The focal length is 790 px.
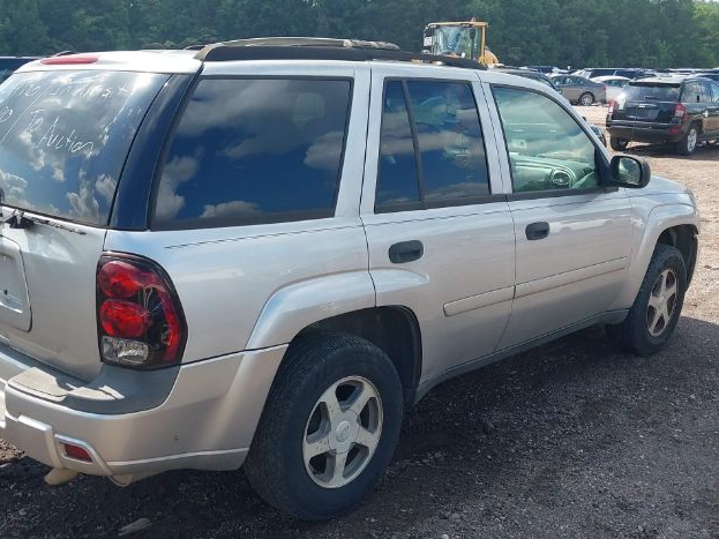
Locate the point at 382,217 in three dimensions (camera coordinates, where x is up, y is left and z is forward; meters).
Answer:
(0.23, -0.10, 3.47)

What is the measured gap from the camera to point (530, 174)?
14.5ft

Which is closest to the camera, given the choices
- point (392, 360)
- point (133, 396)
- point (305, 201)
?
point (133, 396)

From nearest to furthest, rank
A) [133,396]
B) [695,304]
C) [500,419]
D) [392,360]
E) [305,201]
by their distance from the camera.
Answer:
[133,396], [305,201], [392,360], [500,419], [695,304]

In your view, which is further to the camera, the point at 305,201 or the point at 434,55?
the point at 434,55

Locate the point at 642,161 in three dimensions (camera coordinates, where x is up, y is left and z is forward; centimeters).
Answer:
(64, -167, 483)

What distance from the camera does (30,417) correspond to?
9.08ft

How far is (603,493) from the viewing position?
12.4 ft

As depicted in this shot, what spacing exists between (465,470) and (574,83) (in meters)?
40.7

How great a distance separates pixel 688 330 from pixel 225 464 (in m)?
4.53

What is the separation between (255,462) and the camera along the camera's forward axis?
3.13 meters

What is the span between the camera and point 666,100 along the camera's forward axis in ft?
59.3

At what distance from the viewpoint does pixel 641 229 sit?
5.17m

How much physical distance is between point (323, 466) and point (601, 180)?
8.28 ft

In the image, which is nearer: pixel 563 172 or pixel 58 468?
pixel 58 468

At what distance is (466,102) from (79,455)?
255cm

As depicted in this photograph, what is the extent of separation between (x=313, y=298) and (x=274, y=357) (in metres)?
0.28

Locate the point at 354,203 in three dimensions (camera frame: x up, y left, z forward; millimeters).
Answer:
(277, 21, 3366)

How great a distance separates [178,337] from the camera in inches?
106

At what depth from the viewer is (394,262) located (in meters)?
3.47

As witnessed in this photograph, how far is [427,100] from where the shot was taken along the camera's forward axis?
3841 millimetres

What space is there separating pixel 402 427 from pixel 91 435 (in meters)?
2.13

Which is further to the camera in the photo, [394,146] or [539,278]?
[539,278]
